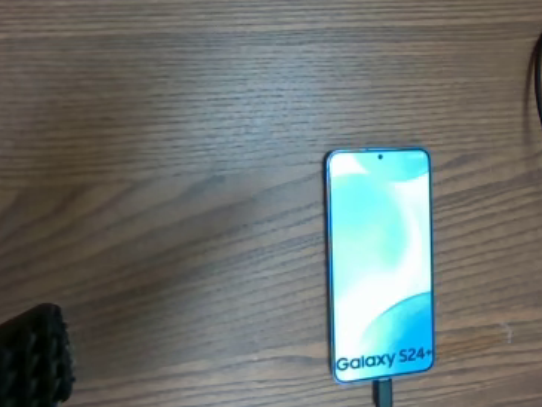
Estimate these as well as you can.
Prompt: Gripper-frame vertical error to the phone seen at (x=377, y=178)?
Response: down 8.4 centimeters

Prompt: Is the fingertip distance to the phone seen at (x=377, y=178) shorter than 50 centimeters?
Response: yes

